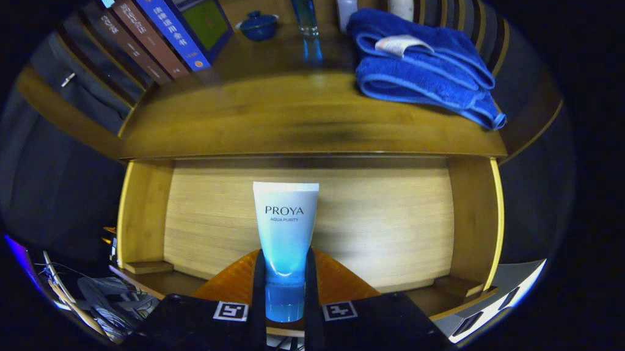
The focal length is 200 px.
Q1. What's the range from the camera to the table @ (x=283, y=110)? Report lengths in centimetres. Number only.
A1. 20.0

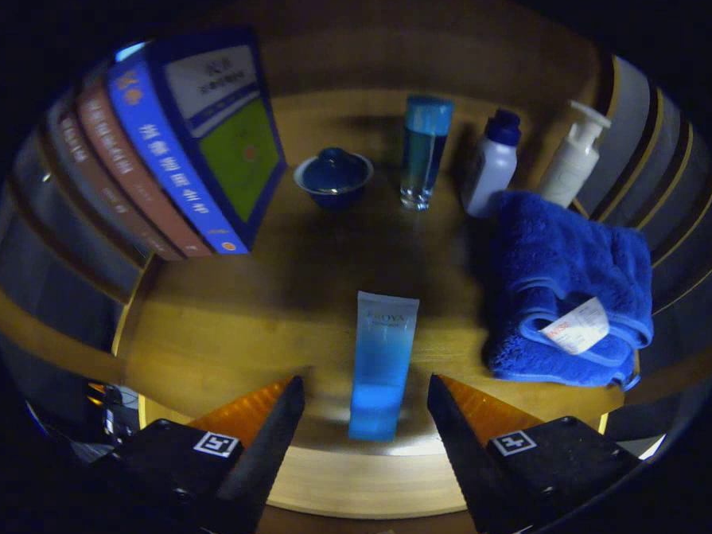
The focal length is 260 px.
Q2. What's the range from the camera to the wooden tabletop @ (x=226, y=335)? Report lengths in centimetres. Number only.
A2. 19.7

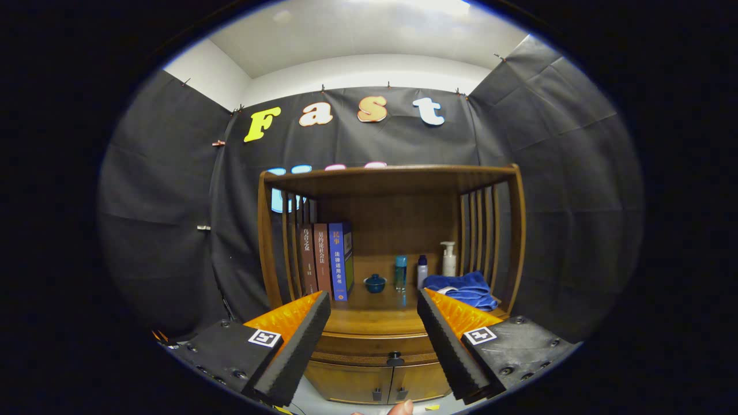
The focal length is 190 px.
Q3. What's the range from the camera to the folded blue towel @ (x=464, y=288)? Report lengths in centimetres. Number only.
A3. 39.4

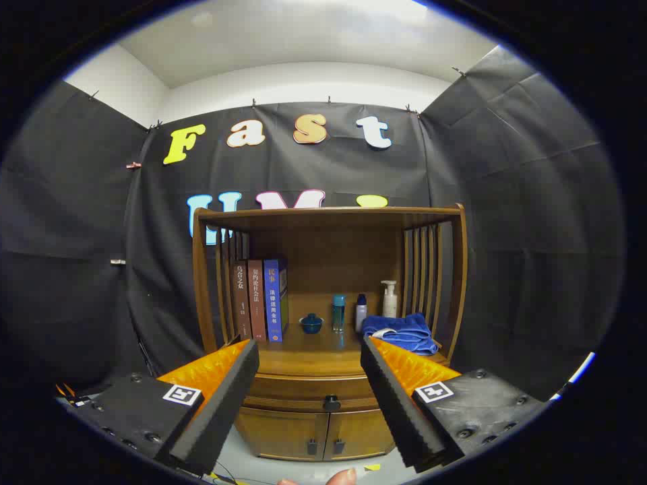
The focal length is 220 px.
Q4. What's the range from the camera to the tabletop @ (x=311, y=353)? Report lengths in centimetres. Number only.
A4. 48.2

